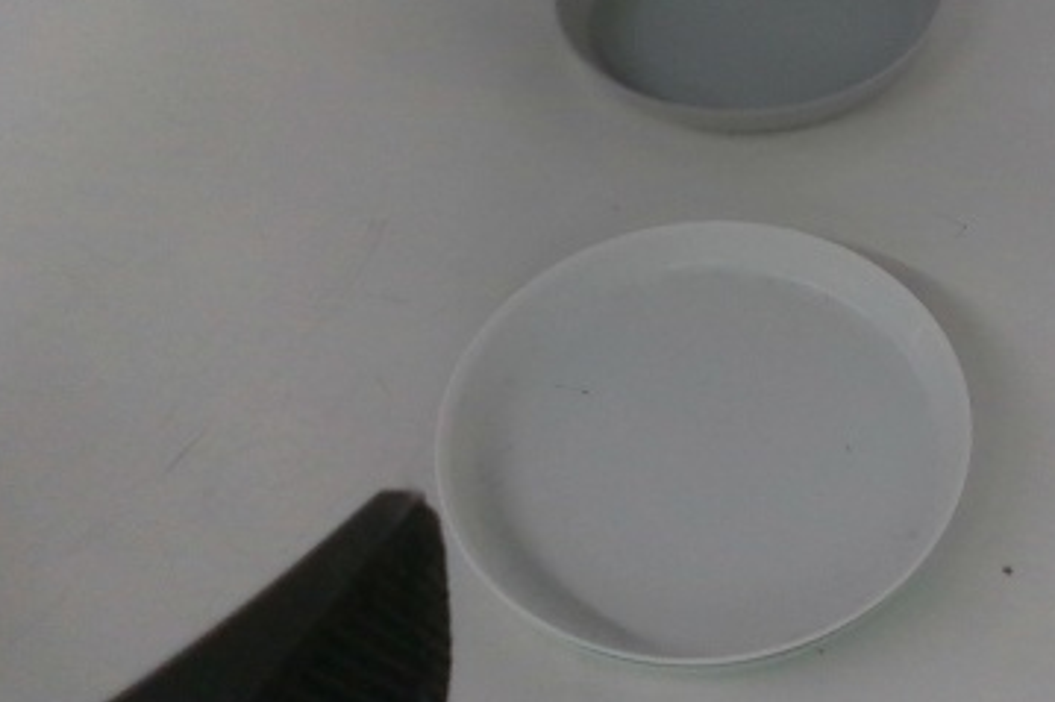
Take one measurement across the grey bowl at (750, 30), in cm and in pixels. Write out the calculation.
Physical span ≈ 18.1 cm
Edges: (556, 1), (938, 1)
Apparent span = 938 - 556 = 382 px
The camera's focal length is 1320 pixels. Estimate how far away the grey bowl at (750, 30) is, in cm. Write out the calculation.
Depth = focal length · physical span / apparent span = 1320 · 18.1 / 382 = 62.5 cm
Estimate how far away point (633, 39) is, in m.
0.629
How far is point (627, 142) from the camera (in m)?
0.585
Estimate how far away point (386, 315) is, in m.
0.529
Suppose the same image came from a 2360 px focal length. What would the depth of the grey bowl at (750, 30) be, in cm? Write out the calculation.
Depth = focal length · physical span / apparent span = 2360 · 18.1 / 382 = 111.8 cm
